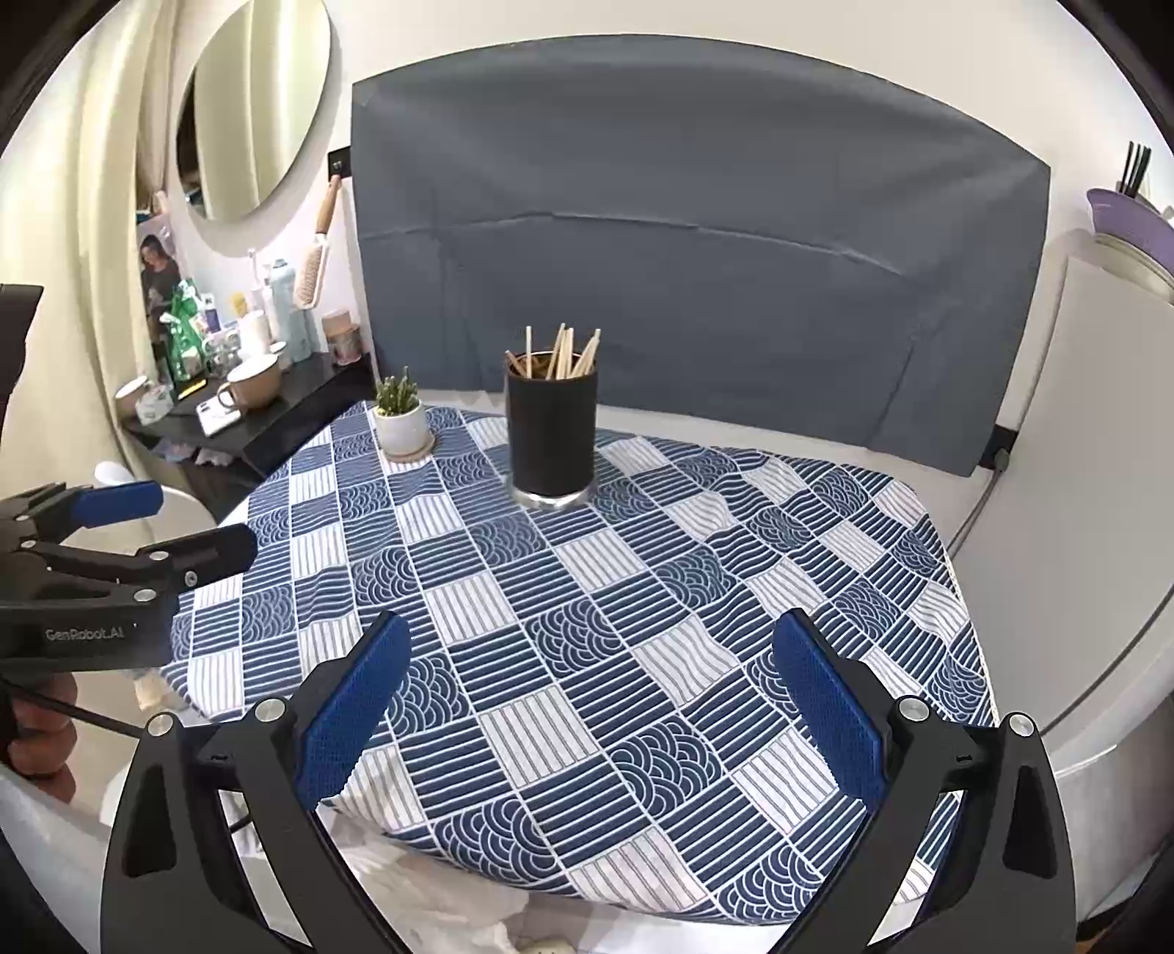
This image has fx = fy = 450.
If you start at the blue-and-white cloth at pixel (593, 726) and move toward the white pot at pixel (401, 435) in the picture, do you go down or up?
Answer:
up
Would moving the white pot at pixel (401, 435) left or right bring it to the horizontal centre of the image?
Answer:
right
Does the width of the black cylindrical holder at pixel (548, 415) exceed 6 centimetres? Answer yes or no.
Answer:
yes
As the image shows it, is the blue-and-white cloth at pixel (593, 726) left or right of the cup?
Answer:
right
The black cylindrical holder at pixel (548, 415) won't move. To reach it, does the blue-and-white cloth at pixel (593, 726) go up or down in the image?
Answer:
up
is the cup closer to the camera than the blue-and-white cloth at pixel (593, 726) or farther? one word please
Answer:
farther
To reach the cup in this image, which way should the blue-and-white cloth at pixel (593, 726) go vertically?
Answer:
up
